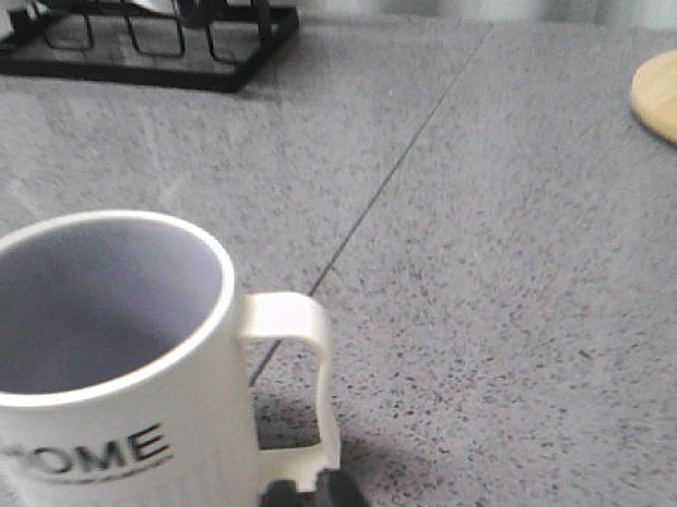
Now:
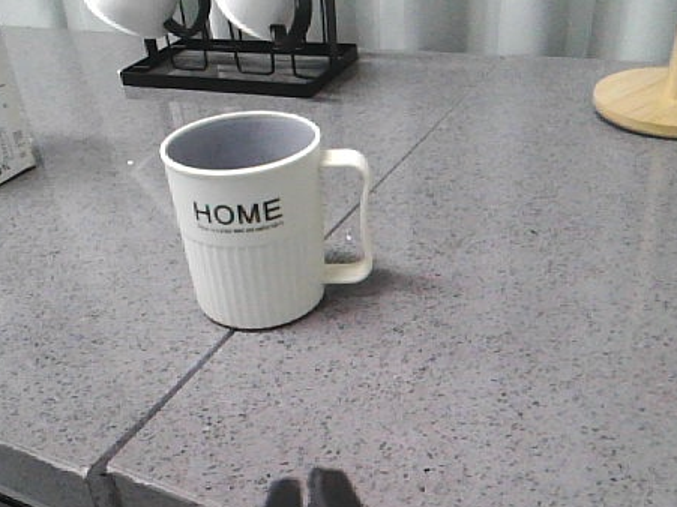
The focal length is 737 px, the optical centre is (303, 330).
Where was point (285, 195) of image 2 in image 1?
[171, 414]
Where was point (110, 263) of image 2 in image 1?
out of view
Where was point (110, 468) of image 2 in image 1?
out of view
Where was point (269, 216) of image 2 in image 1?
[142, 454]
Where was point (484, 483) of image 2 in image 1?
out of view
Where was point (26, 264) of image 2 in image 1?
out of view
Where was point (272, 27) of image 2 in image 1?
out of view
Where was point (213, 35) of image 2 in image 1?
out of view
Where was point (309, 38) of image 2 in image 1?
out of view
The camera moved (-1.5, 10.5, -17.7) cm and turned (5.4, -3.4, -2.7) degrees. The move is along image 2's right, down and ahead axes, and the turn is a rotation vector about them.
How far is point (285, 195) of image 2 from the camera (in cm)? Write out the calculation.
In image 1: (171, 414)
Lens distortion: small
Without the rotation = (171, 414) rotated by (-5.4, 3.4, 2.7) degrees = (209, 479)
Disparity in y = 479 - 195 = 284 px
Pixels from centre = 479 - 330 = 149 px
Depth = (focal length * move down - pixels from centre * move ahead) / disparity = (737 * 10.5 - 149 * (-17.7)) / 284 = (7738.5 - (-2637.3)) / 284 = 10375.8 / 284 = 36.5 cm
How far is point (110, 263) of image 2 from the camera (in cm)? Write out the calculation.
In image 1: out of view, so can't triangulate
Depth: about 48.7 cm
